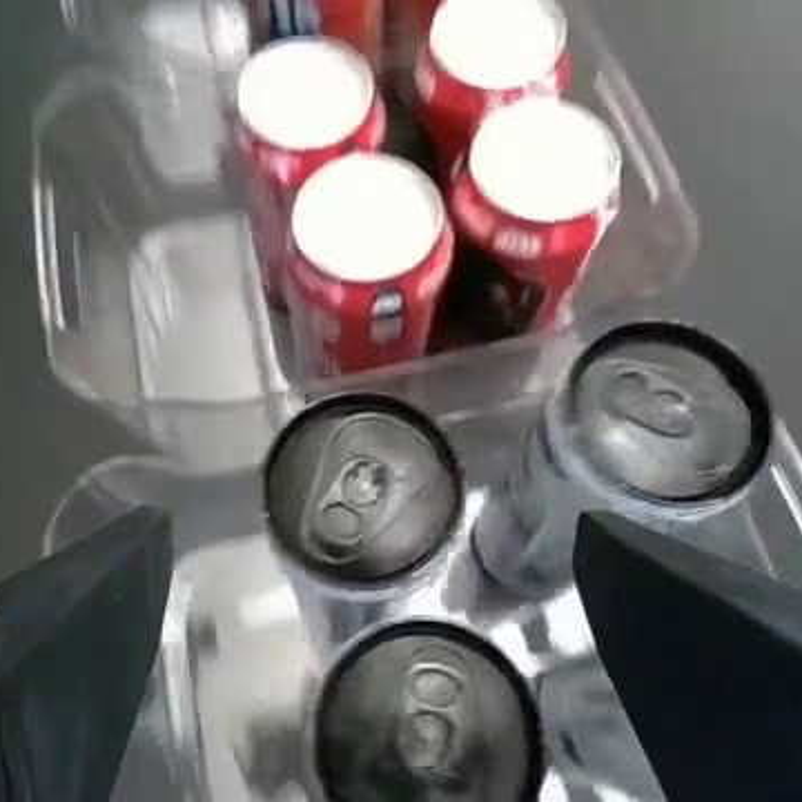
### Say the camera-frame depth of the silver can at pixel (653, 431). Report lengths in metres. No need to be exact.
0.19

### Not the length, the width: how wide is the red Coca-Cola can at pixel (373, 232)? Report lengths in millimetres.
57

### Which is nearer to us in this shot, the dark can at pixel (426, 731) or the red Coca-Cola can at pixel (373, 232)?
dark can

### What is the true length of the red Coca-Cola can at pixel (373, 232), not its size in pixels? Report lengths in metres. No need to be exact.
0.08

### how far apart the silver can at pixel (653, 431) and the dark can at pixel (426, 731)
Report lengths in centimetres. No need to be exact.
10

